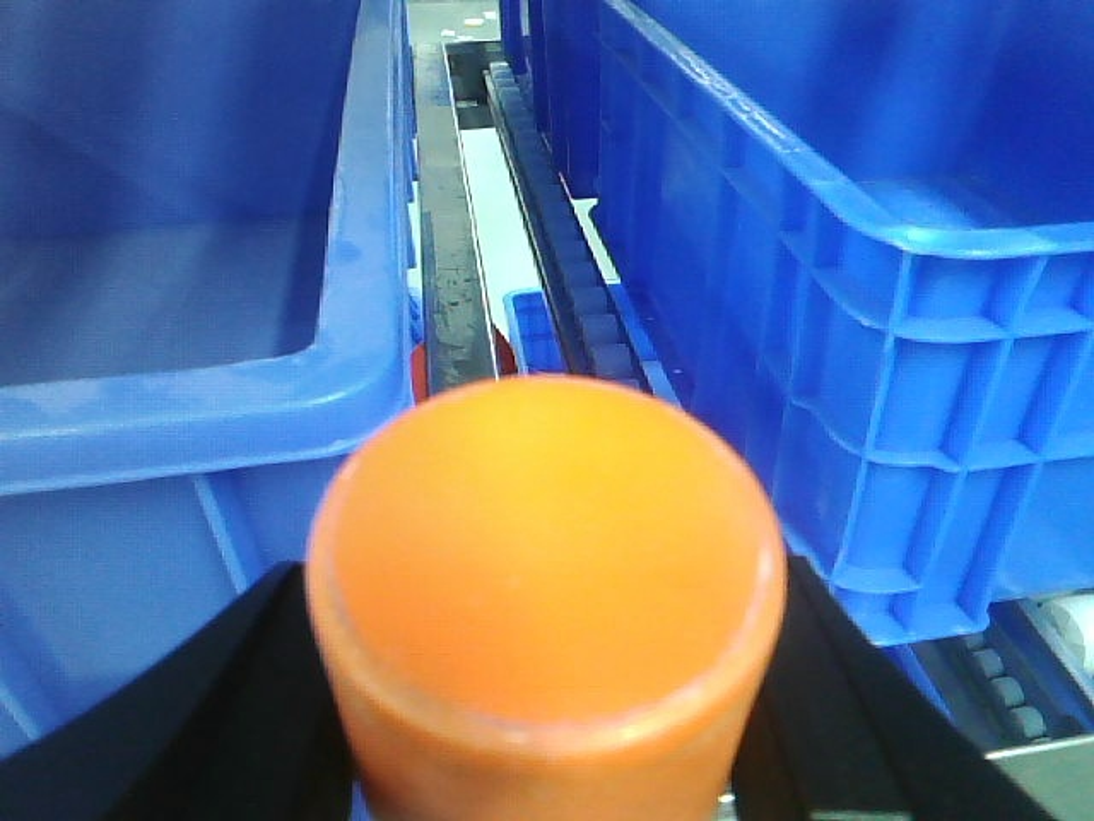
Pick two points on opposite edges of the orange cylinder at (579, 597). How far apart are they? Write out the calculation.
Actual span ≈ 4.5 cm
Edges: (306, 597), (787, 597)
Span in pixels = 787 − 306 = 481 px
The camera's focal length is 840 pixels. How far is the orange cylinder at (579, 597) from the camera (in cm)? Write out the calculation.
Distance = focal length × actual span ÷ span in pixels = 840 × 4.5 ÷ 481 = 7.9 cm
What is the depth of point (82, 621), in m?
0.183
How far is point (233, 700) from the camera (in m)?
0.082
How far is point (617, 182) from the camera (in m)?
0.512
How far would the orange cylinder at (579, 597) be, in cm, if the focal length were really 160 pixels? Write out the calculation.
Distance = focal length × actual span ÷ span in pixels = 160 × 4.5 ÷ 481 = 1.5 cm
